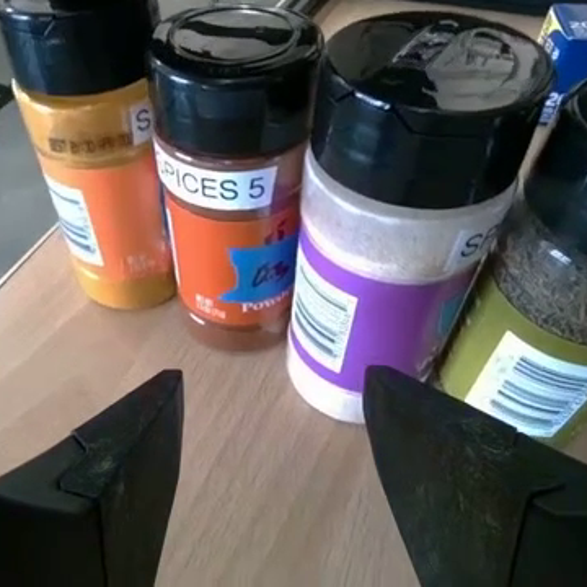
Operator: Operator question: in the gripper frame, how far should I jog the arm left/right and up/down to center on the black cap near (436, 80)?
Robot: 31 mm to the right, 60 mm up
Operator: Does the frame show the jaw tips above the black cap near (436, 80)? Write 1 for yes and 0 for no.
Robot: 0
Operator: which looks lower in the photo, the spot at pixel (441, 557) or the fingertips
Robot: the spot at pixel (441, 557)
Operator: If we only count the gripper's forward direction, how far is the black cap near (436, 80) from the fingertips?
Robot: 11 mm
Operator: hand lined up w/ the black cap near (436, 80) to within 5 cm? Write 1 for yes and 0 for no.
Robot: 0
